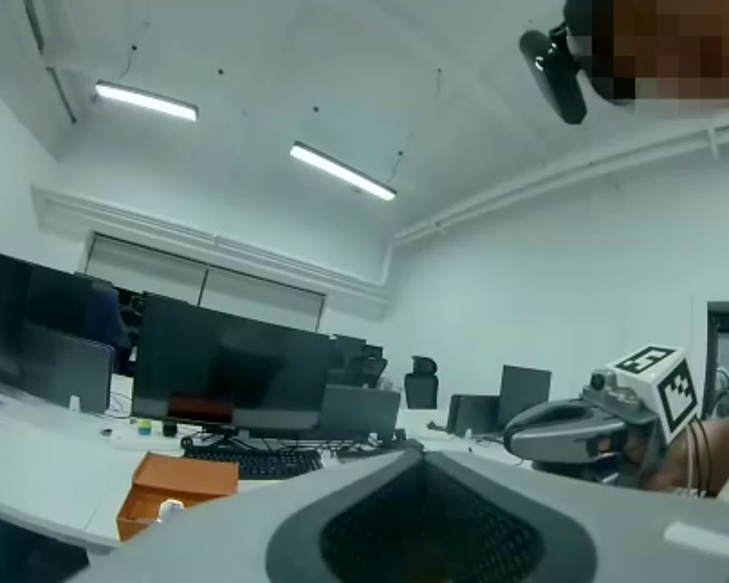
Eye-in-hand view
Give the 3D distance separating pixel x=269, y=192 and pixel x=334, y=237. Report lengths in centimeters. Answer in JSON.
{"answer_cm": 113.1}
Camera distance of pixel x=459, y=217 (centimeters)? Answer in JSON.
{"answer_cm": 318.4}
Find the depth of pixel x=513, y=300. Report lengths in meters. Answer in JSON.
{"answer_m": 2.396}
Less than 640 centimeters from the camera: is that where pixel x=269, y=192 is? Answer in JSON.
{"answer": true}
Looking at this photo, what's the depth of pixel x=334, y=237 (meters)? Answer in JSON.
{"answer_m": 4.157}
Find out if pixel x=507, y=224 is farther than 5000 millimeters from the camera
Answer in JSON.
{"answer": false}
